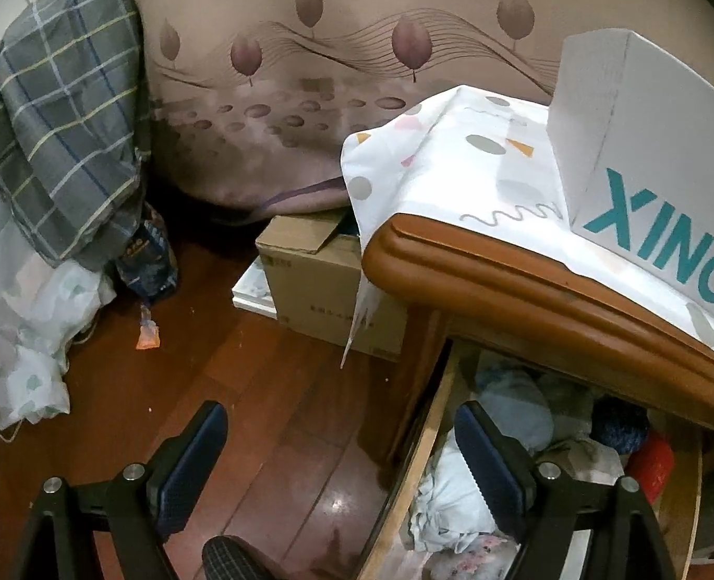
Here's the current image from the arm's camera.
Query: Which is at less depth: pixel (x=305, y=495) or pixel (x=370, y=363)?
[1] pixel (x=305, y=495)
[2] pixel (x=370, y=363)
Result: [1]
Query: Estimate how far from the lens pixel (x=480, y=85) is.
[1] 0.382 metres
[2] 0.592 metres
Result: [1]
Query: how far away is pixel (x=480, y=85) from pixel (x=191, y=246)
[1] 0.890 metres
[2] 1.444 metres
Result: [1]
